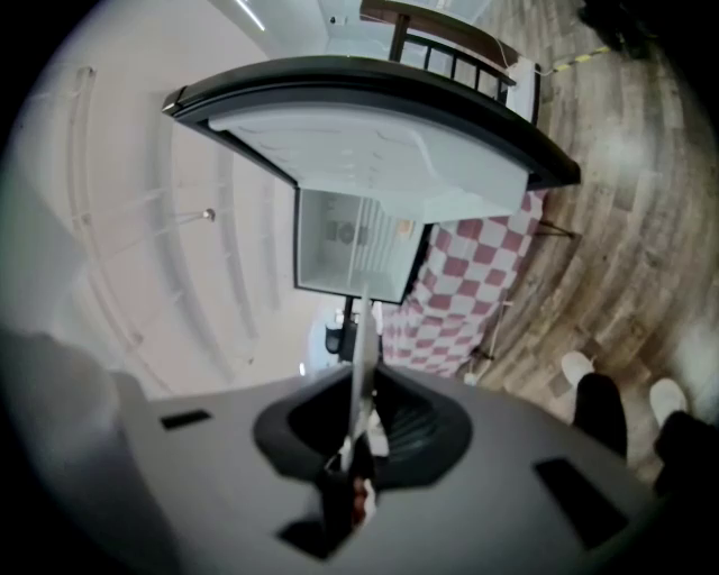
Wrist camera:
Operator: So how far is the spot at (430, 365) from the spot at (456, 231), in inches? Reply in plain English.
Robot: The distance separating the spot at (430, 365) and the spot at (456, 231) is roughly 25.4 inches.
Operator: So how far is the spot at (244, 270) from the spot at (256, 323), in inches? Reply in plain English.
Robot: The distance separating the spot at (244, 270) and the spot at (256, 323) is roughly 46.5 inches.
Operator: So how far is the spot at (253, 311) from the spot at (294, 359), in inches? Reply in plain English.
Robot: The distance separating the spot at (253, 311) and the spot at (294, 359) is roughly 68.0 inches.
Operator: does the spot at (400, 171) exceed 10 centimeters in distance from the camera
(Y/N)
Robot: Y.
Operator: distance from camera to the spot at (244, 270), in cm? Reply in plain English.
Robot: The spot at (244, 270) lies at roughly 271.9 centimeters from the camera.
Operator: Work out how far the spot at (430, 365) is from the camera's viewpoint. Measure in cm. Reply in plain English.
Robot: The camera sees the spot at (430, 365) at a depth of 75.6 centimeters.
